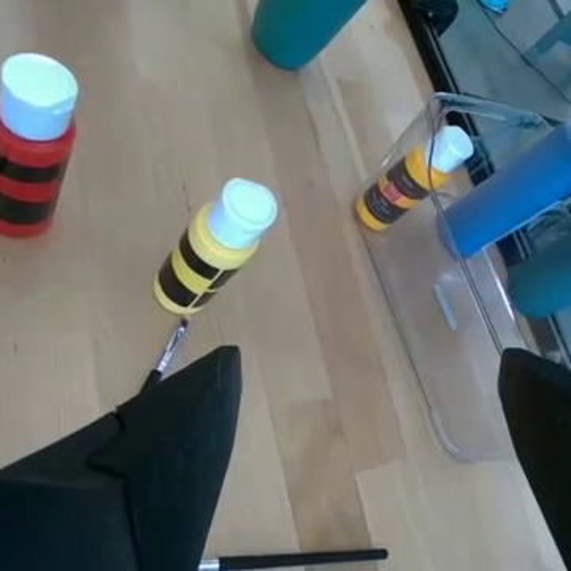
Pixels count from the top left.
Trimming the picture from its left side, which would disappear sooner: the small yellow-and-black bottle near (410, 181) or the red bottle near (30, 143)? the red bottle
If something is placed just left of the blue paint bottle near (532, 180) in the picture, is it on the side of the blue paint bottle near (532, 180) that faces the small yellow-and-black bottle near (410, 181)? yes
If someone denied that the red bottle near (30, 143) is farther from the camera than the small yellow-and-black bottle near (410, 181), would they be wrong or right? right
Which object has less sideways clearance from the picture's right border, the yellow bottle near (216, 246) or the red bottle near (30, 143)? the yellow bottle
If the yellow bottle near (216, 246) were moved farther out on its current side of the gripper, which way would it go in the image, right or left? left
